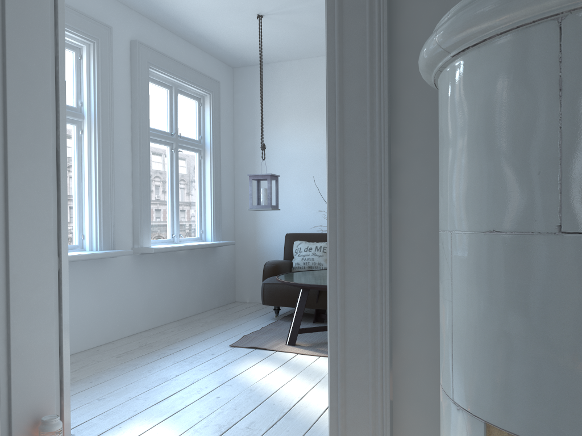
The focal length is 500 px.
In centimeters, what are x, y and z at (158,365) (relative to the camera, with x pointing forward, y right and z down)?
(341, -90, 93)

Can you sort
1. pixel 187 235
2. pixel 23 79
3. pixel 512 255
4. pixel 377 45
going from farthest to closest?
1. pixel 187 235
2. pixel 23 79
3. pixel 377 45
4. pixel 512 255

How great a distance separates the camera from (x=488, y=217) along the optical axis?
2.71 feet

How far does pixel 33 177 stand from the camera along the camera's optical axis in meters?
2.05

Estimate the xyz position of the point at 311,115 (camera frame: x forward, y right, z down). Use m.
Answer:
(5.69, 0.23, -1.26)

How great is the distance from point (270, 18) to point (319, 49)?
96 centimetres

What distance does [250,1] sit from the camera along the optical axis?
4219mm

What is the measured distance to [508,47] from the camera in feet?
2.58

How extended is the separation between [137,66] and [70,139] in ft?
3.07

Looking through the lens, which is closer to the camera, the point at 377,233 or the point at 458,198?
the point at 458,198

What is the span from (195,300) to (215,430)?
118 inches

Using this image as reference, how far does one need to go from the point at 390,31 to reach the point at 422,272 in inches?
26.4

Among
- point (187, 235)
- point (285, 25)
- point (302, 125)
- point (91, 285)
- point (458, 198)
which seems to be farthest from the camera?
point (302, 125)

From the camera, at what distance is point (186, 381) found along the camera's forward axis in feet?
10.0

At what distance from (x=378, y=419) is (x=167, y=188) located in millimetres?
3962

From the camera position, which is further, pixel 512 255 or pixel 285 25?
pixel 285 25

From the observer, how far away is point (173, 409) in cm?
260

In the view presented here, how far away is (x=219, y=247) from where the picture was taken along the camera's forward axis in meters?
5.74

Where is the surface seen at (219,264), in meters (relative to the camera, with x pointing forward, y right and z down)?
(5.74, -0.81, 0.42)

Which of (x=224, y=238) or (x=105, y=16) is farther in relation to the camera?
(x=224, y=238)

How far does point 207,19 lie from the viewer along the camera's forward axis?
4590mm

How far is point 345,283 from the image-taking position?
1408 mm

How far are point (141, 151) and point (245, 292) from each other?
2.33 meters
